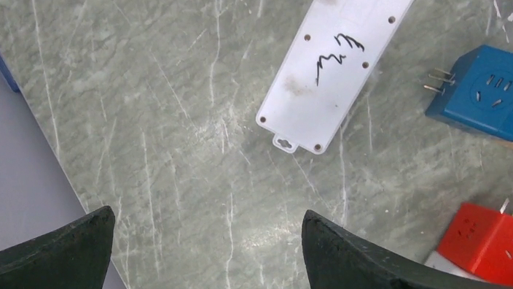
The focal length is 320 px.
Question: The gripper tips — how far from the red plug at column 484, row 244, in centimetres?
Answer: Approx. 27.4 cm

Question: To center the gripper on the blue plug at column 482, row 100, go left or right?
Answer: Right

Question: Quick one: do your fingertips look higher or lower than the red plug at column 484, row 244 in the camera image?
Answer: Higher

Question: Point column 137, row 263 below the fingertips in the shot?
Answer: Yes

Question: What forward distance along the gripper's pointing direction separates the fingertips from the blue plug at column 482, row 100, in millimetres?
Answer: Approx. 127 mm

